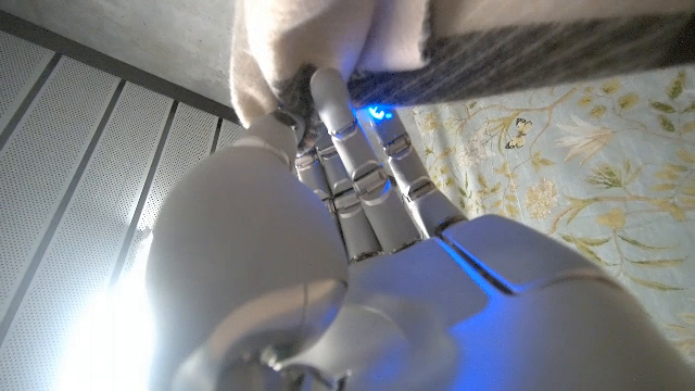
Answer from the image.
the point at (539, 121) camera range = 64.6 cm.
estimated depth of the point at (526, 201) = 62.7 cm.
depth at the point at (611, 226) = 49.3 cm.
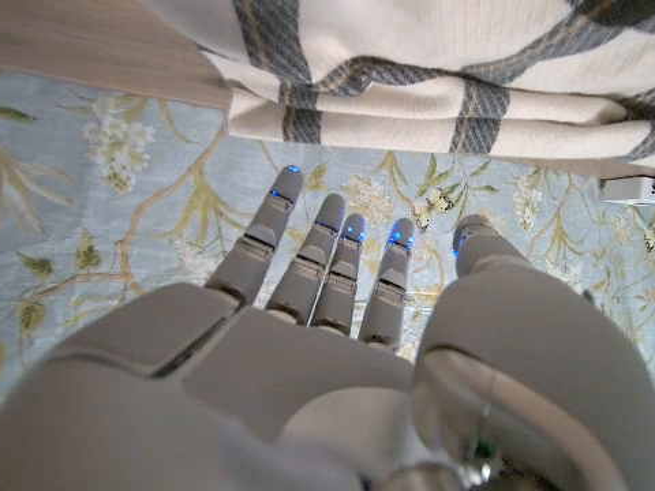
the point at (571, 120) camera range = 25.2 cm.
estimated depth of the point at (176, 90) = 37.6 cm.
depth at the point at (187, 231) = 42.5 cm.
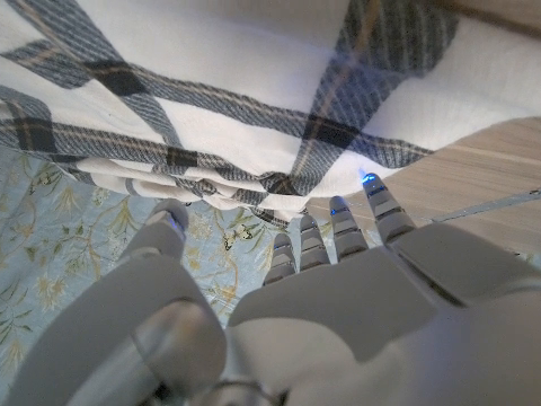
the point at (179, 29) camera range = 13.7 cm.
estimated depth of the point at (370, 120) = 16.1 cm.
depth at the point at (522, 123) = 13.4 cm.
